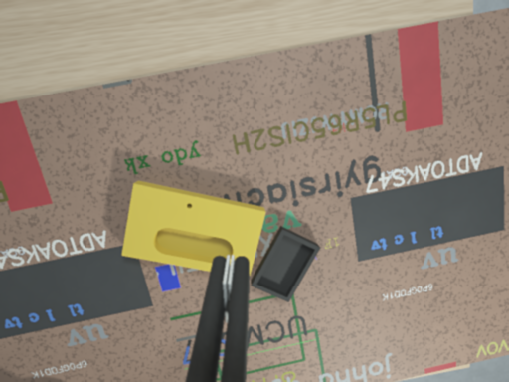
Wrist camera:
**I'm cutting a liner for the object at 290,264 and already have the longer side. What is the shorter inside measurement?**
approx. 3.7 cm

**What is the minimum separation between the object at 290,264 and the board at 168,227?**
approx. 0.7 cm

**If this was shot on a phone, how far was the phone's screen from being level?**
approx. 12 deg

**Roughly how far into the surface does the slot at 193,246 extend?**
approx. 1.3 cm

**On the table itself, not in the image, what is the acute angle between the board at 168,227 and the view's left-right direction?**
approx. 13 deg

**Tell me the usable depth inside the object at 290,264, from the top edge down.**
approx. 0.8 cm

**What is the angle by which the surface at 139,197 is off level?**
approx. 0 deg

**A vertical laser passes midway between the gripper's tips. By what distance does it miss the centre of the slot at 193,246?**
approx. 6.5 cm

